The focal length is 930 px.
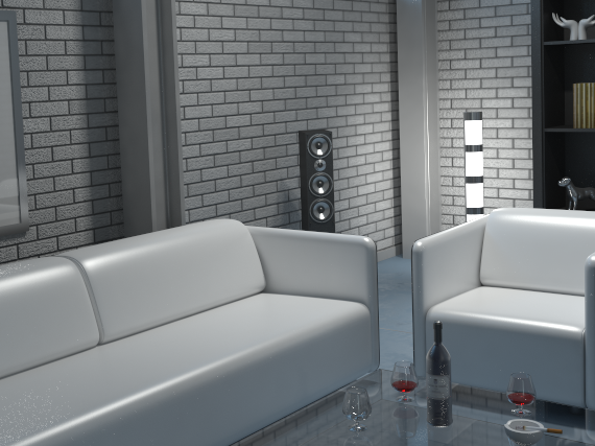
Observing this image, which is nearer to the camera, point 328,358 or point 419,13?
point 328,358

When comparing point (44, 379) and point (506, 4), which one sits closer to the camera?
point (44, 379)

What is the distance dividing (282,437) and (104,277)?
3.82ft

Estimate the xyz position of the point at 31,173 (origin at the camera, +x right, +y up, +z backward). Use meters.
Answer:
(-1.24, 0.23, -4.23)

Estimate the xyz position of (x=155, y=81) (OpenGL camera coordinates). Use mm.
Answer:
(-710, 702, -4548)

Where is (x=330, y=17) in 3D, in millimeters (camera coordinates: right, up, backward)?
(221, 1378, -6160)

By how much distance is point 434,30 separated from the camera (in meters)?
6.75

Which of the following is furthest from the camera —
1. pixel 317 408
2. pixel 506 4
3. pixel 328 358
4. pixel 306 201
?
pixel 506 4

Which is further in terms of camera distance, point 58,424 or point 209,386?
point 209,386

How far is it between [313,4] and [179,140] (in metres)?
1.86

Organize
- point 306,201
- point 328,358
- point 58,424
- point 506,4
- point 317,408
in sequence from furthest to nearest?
point 506,4 > point 306,201 > point 328,358 > point 317,408 > point 58,424

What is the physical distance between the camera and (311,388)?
3.74 meters

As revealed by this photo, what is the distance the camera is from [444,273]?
13.5 ft

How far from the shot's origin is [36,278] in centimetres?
339

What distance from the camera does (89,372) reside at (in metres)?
3.21

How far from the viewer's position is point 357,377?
4052mm

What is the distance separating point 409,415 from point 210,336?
946 millimetres

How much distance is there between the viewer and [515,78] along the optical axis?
6.58 metres

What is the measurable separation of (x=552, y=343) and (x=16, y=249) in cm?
235

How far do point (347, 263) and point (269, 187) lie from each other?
1.69 m

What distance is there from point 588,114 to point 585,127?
3.4 inches

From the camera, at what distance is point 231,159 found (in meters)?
5.41

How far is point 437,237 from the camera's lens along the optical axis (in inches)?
160
